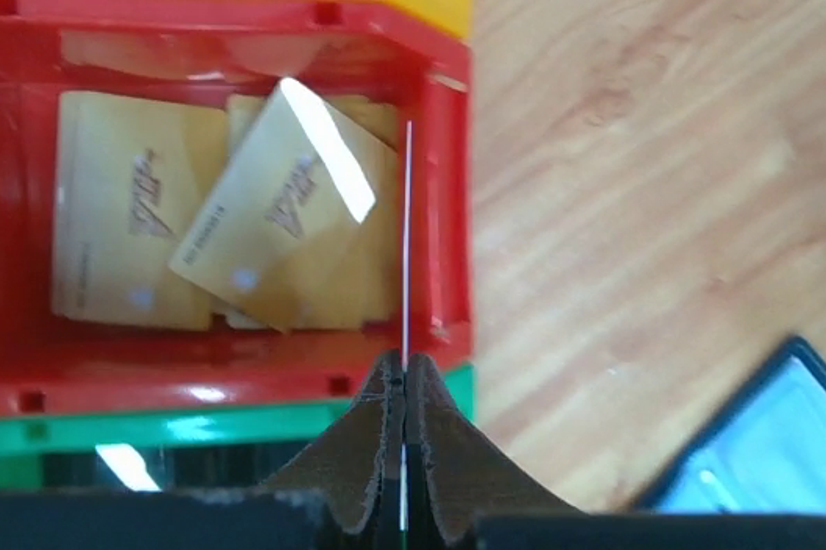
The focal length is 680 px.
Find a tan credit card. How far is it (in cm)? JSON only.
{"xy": [143, 147], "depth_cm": 25.5}
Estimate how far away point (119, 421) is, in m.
0.198
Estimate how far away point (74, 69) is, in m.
0.232
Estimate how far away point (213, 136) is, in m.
0.258
